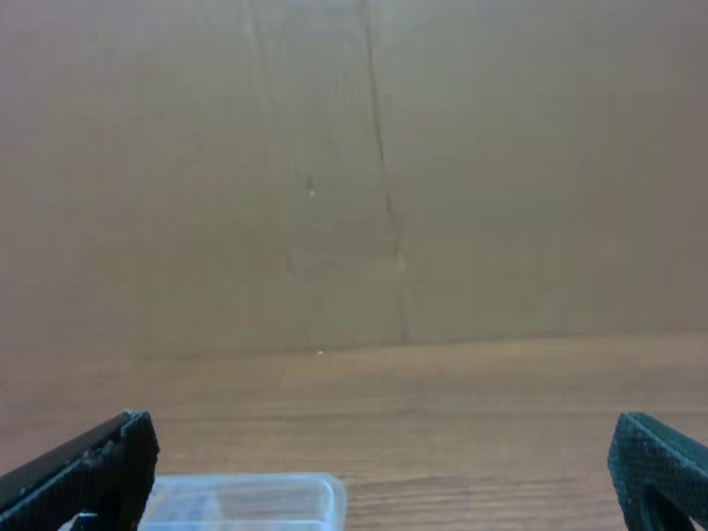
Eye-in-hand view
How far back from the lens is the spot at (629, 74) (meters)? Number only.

0.50

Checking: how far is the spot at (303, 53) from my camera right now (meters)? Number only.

0.57

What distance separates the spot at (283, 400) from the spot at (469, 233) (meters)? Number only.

0.31

